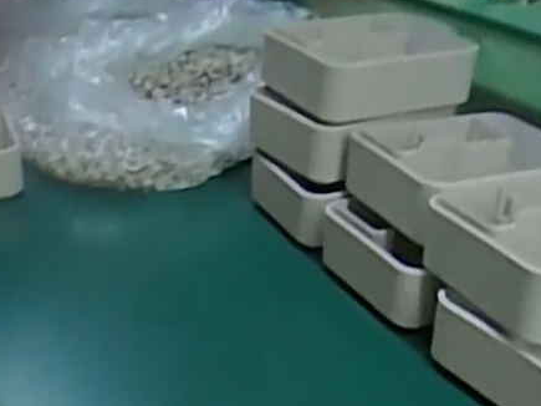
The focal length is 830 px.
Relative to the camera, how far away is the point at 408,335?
498 mm

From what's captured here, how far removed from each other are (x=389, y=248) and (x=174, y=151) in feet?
0.680

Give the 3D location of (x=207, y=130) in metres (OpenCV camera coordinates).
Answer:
(-0.049, -0.056, 0.633)

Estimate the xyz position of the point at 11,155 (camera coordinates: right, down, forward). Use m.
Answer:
(-0.195, -0.036, 0.613)

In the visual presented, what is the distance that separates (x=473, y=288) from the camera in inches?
17.36

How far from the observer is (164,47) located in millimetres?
768

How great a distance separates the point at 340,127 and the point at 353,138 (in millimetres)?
12

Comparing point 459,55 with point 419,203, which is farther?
point 459,55

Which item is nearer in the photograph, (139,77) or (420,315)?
(420,315)

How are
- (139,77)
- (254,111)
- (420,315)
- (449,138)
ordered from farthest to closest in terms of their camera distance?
(139,77), (254,111), (449,138), (420,315)

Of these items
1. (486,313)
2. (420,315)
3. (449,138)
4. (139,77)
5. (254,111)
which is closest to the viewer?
(486,313)

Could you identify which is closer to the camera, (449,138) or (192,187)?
(449,138)

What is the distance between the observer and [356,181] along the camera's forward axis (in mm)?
547

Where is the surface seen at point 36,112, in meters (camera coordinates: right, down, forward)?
(-0.196, -0.076, 0.682)

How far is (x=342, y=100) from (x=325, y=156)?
0.125 ft

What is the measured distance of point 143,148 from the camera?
25.38 inches

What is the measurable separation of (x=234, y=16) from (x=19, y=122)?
224mm

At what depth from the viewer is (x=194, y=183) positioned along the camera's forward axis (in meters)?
0.660

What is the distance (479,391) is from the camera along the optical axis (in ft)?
1.466

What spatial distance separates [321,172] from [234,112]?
0.350 ft

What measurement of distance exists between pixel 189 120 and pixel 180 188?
58mm

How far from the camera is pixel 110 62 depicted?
0.748 m

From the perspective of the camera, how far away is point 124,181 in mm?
641
